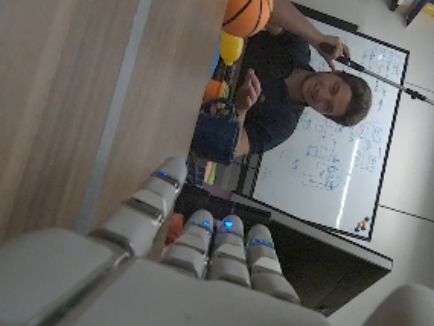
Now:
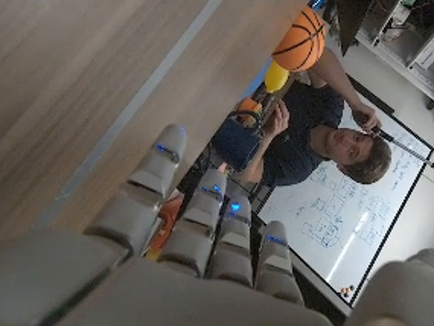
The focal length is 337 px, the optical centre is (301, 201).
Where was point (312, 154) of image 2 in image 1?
[292, 103]
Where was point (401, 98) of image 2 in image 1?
[361, 9]
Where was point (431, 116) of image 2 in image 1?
[397, 17]
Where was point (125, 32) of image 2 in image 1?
[52, 112]
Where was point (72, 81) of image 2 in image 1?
[13, 203]
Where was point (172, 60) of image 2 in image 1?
[120, 103]
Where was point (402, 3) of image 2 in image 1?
out of view
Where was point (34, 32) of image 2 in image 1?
out of view
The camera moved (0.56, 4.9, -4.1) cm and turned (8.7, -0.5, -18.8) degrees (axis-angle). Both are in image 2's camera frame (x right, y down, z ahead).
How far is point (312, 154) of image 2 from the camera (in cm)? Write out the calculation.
Same point in image 1: (292, 103)
Lens distortion: small, but non-square pixels can throw off triangulation
Estimated depth: about 142.5 cm
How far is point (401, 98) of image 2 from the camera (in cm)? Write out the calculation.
Same point in image 1: (361, 9)
Lens distortion: small, but non-square pixels can throw off triangulation
Estimated depth: about 265.0 cm
